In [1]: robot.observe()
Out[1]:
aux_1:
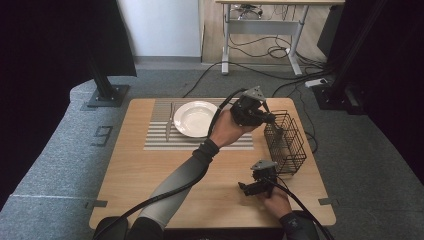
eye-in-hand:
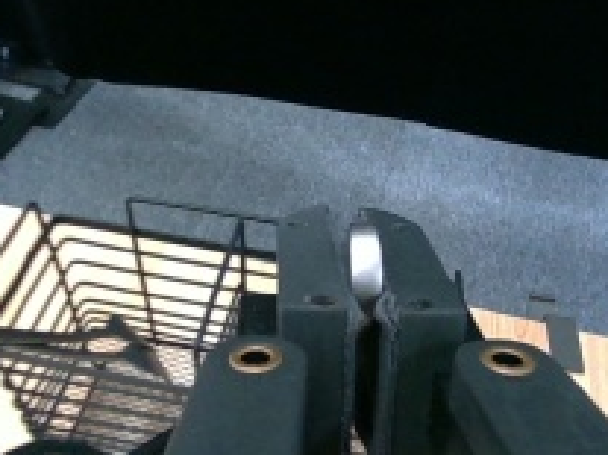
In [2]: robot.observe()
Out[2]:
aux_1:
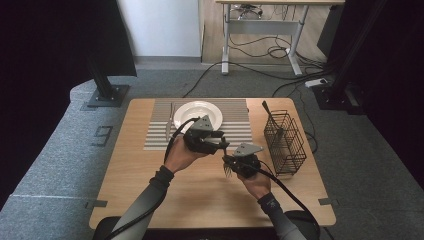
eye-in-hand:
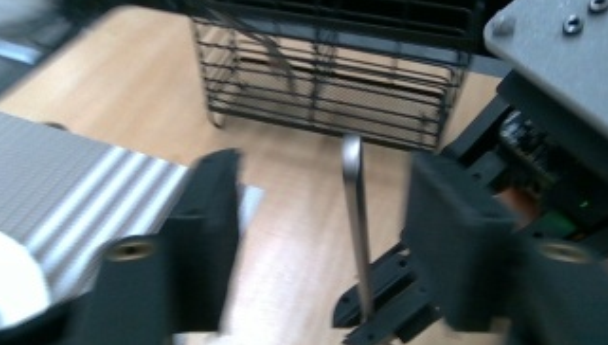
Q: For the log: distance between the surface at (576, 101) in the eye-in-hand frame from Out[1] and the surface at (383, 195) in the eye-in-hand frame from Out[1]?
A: 53.3cm.
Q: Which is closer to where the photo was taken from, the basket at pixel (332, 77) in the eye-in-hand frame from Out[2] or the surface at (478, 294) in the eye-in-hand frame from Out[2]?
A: The surface at (478, 294) in the eye-in-hand frame from Out[2].
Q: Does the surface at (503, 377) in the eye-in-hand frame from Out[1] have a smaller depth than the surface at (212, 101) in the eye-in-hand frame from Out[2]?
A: Yes.
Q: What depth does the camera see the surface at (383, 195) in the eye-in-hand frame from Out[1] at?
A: 149.4cm.
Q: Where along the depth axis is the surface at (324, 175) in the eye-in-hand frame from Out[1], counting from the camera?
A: 153.8cm.
